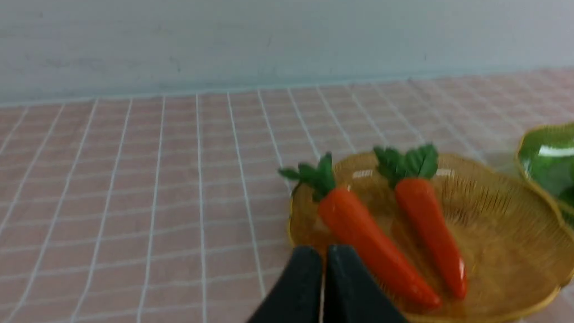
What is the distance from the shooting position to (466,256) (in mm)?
342

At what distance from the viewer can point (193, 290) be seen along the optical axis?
1.096 ft

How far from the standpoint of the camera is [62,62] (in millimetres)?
591

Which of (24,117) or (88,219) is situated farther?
(24,117)

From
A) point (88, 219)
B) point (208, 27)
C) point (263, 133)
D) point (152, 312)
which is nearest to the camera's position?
point (152, 312)

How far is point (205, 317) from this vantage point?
0.317 metres

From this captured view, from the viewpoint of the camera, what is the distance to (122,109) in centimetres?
52.6

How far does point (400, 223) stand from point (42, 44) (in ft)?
1.456

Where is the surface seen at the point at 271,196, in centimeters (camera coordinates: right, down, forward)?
(-1.3, 2.8, 40.3)

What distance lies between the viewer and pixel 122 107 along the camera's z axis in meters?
0.531

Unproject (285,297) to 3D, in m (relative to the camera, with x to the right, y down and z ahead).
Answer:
(0.000, 0.024, 0.090)

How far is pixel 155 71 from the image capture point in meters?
0.609

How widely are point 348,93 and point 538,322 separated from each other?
321mm

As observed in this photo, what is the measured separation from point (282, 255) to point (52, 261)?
0.529 feet

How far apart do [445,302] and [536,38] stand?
0.480 m

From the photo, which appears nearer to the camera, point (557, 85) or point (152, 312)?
point (152, 312)

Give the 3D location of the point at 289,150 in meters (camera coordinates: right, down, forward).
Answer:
(0.002, -0.010, 0.461)

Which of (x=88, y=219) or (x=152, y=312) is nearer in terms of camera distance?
(x=152, y=312)

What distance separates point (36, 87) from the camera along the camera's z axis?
0.600m

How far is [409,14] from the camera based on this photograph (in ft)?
2.012

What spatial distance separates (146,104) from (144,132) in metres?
0.054

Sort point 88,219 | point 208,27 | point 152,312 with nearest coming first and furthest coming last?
point 152,312, point 88,219, point 208,27

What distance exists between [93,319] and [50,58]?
0.370 meters
